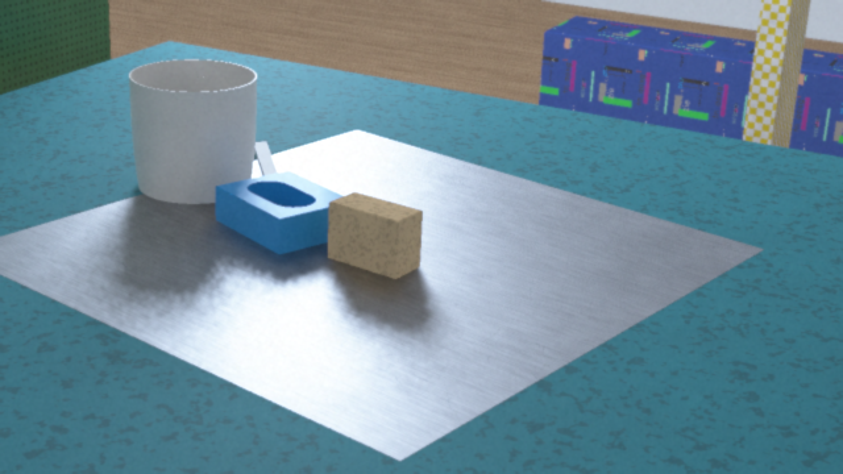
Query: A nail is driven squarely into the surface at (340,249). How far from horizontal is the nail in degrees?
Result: 0°
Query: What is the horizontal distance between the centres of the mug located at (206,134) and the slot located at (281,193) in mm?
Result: 119 mm
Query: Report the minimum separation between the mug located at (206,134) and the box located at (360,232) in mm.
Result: 132 mm
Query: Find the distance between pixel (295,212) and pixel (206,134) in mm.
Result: 115 mm
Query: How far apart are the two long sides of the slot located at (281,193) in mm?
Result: 34 mm
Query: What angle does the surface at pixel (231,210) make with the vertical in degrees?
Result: 0°
